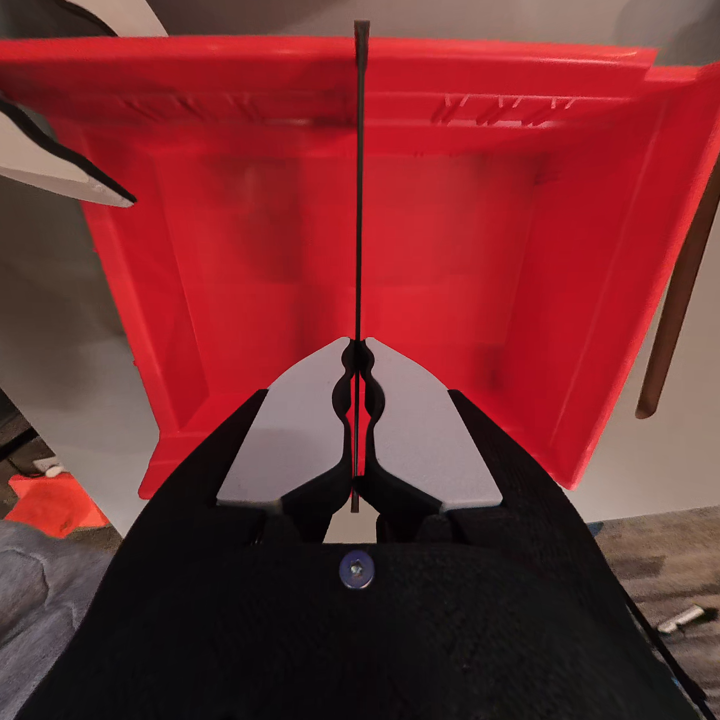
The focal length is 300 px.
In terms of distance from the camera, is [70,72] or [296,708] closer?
[296,708]

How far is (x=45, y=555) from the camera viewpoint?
218 mm

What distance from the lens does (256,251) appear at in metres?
0.223

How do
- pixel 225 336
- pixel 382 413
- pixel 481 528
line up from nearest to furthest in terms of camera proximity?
1. pixel 481 528
2. pixel 382 413
3. pixel 225 336

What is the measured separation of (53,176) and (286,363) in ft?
0.568

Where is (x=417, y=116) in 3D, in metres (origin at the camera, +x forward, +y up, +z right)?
(0.143, 0.115, 0.027)

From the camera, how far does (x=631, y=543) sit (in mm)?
1529

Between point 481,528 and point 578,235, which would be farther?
point 578,235

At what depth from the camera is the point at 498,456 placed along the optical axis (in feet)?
0.242

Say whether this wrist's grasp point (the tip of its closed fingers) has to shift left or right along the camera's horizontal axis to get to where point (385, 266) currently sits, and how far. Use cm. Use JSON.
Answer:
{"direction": "right", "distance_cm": 2.0}

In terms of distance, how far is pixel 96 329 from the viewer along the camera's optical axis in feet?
0.820

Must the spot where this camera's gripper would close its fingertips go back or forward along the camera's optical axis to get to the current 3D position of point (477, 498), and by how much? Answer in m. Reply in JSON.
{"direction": "back", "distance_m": 0.080}

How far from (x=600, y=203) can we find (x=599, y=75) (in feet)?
0.223

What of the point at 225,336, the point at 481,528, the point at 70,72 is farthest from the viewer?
the point at 225,336

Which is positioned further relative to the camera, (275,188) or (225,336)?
(225,336)

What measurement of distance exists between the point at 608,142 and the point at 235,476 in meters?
0.223

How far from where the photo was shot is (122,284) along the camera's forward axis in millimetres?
186

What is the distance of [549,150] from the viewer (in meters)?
0.190

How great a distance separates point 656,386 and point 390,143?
32.1cm

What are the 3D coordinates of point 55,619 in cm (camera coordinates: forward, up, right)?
(19.9, -17.1, -20.1)

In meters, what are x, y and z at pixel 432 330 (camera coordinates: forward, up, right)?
(0.254, 0.025, 0.061)

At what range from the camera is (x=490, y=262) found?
9.08 inches

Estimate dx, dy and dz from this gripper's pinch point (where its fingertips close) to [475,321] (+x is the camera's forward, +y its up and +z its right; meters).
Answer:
(0.106, 0.024, 0.096)

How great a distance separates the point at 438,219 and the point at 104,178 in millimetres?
189

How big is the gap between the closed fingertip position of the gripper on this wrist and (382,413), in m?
0.063

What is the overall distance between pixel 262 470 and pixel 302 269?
7.35 inches

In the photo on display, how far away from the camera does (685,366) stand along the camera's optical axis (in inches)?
10.89
